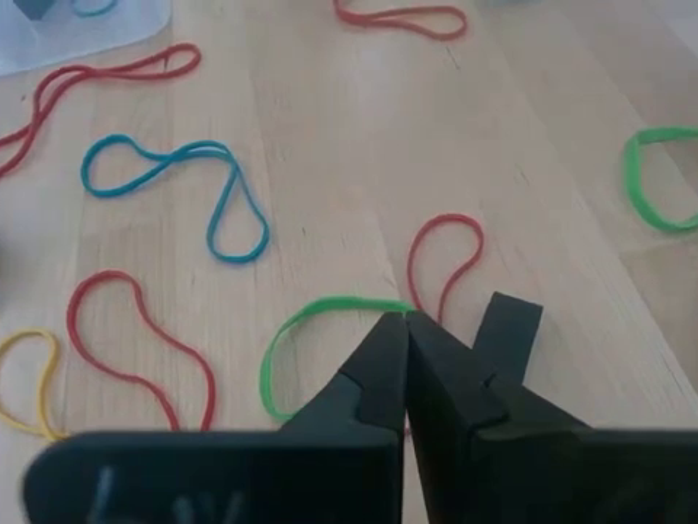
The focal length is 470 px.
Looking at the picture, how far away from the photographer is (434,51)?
270 mm

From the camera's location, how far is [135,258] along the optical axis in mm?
218

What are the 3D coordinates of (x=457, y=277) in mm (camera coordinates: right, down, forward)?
(45, 6, 197)

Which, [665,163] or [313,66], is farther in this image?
[313,66]

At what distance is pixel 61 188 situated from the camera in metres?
0.245

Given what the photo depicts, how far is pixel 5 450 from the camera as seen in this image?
0.592ft

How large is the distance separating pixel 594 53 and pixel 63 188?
0.293 meters

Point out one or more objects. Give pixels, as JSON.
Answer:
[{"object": "green band", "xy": [384, 307]}]

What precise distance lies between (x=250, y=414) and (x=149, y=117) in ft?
0.591

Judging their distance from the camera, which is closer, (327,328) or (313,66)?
(327,328)

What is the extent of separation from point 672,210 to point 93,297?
258 mm

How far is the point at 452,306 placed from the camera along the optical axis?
0.191 metres

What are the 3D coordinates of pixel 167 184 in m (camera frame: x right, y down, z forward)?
(-0.091, -0.039, 0.239)

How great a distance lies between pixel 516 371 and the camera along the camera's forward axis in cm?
16.4

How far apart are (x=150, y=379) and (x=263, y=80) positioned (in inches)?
6.85

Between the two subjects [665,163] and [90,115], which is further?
[90,115]

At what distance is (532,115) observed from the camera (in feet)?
0.778

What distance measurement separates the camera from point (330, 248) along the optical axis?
0.689ft
